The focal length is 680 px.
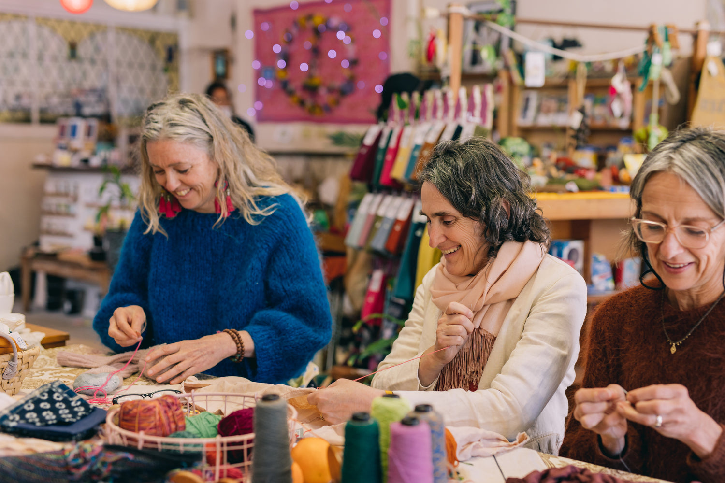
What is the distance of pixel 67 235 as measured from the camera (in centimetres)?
667

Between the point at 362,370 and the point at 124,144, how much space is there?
14.9ft

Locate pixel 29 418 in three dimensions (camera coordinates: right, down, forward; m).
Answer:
(-0.66, 0.35, 1.35)

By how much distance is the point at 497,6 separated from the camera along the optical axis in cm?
617

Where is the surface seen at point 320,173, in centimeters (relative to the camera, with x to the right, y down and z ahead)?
(-40, -66, 659)

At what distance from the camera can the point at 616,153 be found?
218 inches

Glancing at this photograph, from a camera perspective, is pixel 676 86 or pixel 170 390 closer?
pixel 170 390

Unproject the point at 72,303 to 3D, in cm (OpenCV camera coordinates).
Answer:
(-285, 61, 671)

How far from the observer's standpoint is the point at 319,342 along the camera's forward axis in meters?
2.22

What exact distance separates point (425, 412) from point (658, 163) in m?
0.71

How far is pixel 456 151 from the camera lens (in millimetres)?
1798

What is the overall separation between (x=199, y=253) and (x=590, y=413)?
146cm

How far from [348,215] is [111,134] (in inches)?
133

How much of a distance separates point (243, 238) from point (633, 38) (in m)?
5.04

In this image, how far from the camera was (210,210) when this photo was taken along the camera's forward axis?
2334 mm

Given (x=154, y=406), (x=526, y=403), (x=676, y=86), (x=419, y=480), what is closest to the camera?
(x=419, y=480)

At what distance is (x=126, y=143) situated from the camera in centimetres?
757

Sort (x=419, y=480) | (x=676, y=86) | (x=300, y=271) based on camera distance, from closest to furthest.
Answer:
(x=419, y=480)
(x=300, y=271)
(x=676, y=86)

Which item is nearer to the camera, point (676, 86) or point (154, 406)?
point (154, 406)

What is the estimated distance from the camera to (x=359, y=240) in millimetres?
4285

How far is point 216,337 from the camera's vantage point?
2029 mm

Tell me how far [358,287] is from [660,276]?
3.41 m

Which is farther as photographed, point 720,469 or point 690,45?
point 690,45
